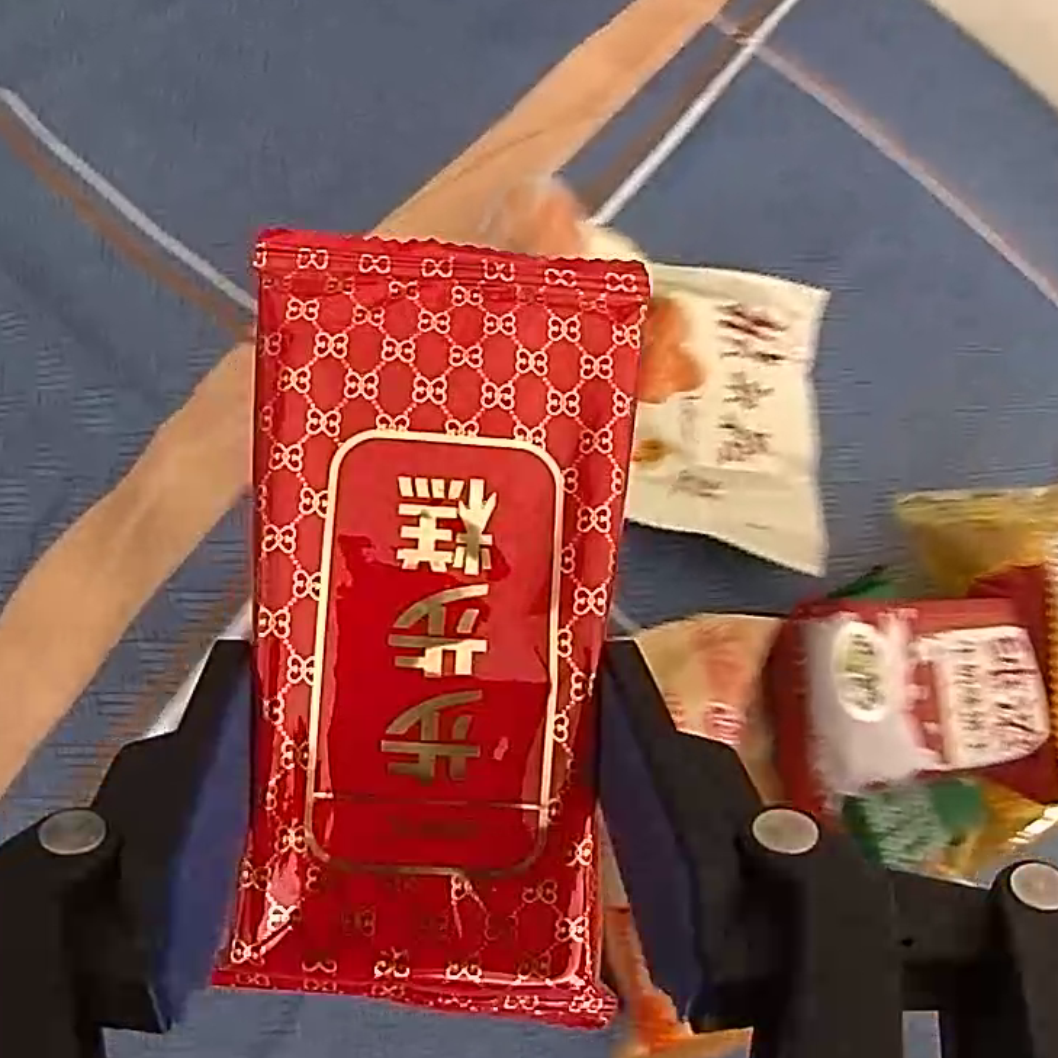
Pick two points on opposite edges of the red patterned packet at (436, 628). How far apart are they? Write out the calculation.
Actual span ≈ 4.6 cm
Edges: (255, 619), (603, 637)
Span in the image = √((603 − 255)² + (637 − 619)²) = 348 px
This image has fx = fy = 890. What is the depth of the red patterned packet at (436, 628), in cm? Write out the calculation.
Distance = focal length × actual span ÷ span in the image = 890 × 4.6 ÷ 348 = 11.8 cm
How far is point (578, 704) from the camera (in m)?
0.113
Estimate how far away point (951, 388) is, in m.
0.258
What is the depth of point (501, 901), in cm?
10.7
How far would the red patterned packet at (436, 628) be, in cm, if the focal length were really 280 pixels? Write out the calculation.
Distance = focal length × actual span ÷ span in the image = 280 × 4.6 ÷ 348 = 3.7 cm
